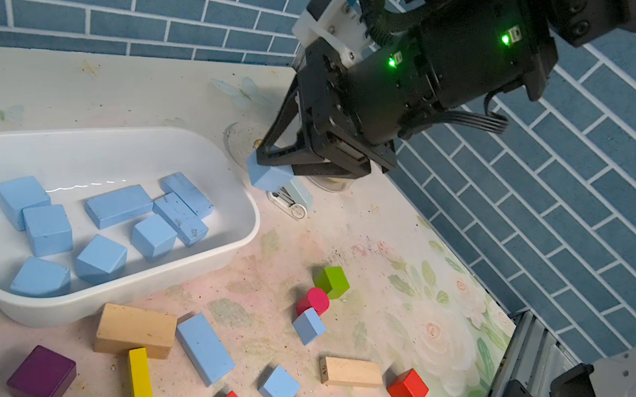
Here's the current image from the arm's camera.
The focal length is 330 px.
1. In this picture, how far from the camera is the point at (458, 338)? Answer in mm. A rough figure will do. Format: JSON
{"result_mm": 519}
2. If you measured straight from the point at (459, 317) to the point at (177, 356) with a ruler, what would you get? Answer in mm. A rough figure will do. Format: JSON
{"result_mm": 456}
3. how far away is the point at (177, 356) from the camera in this shot
Answer in mm. A rough figure will do. Format: JSON
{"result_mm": 288}
4. How far away does the point at (615, 133) sit from the point where this was shot? Answer in mm. A rough figure will do. Format: JSON
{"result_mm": 572}
5. Tell me the distance from the viewpoint to the point at (213, 119). Answer in mm. A rough figure will do. Format: JSON
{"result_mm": 540}
6. Find the distance between the point at (144, 14) and the camera. Answer in mm. A rough figure will do. Format: JSON
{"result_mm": 544}
7. Give me the range from the camera to the point at (459, 317). Answer in mm. A rough figure will do. Format: JSON
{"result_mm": 555}
